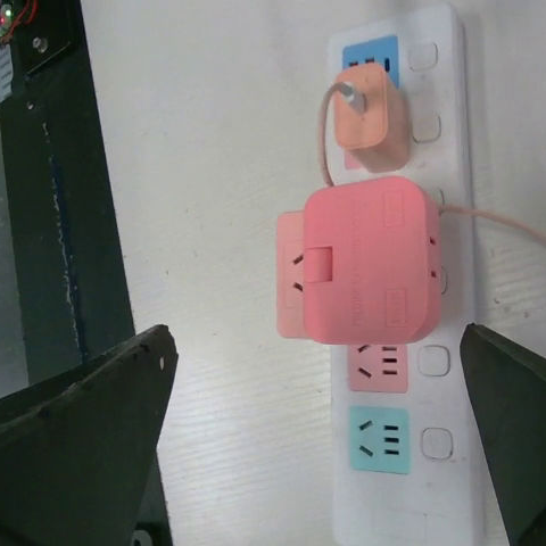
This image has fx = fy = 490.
Panning which way, right or left, would be a mistake if you want the white power strip centred in the shot? -> left
After a horizontal flip (left swapped with right), which half of the image would the white power strip be in, right or left? -> left
To slide the plug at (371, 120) away from the centre of the photo, which side of it should you push on, right or left? -> left
